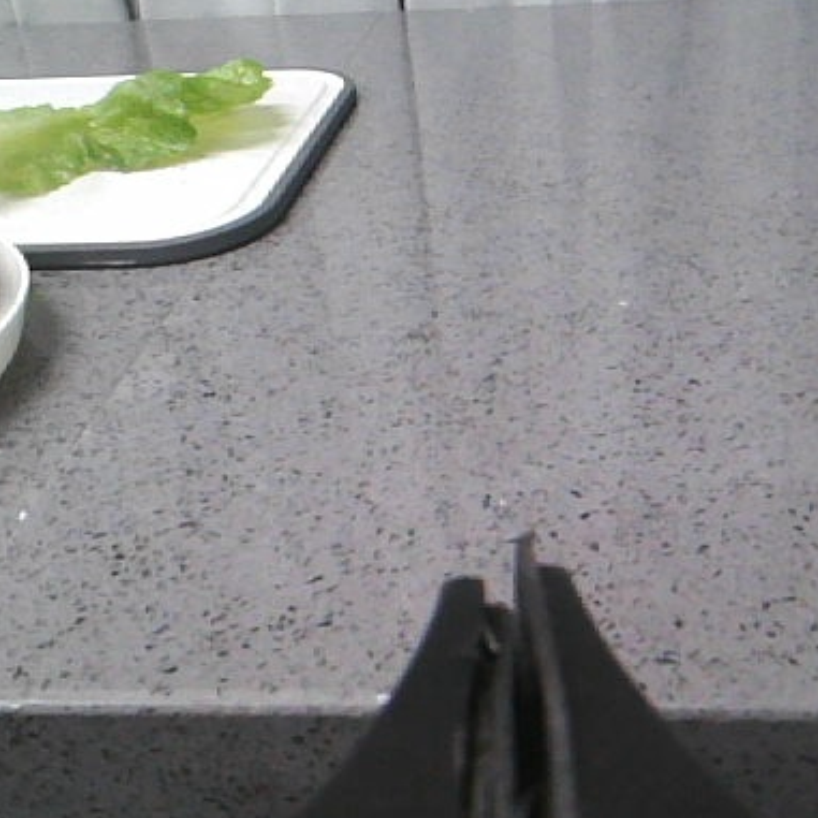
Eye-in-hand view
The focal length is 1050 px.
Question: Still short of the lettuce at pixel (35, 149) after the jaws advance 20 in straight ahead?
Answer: no

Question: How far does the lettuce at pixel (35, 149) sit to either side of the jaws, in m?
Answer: left: 0.193 m

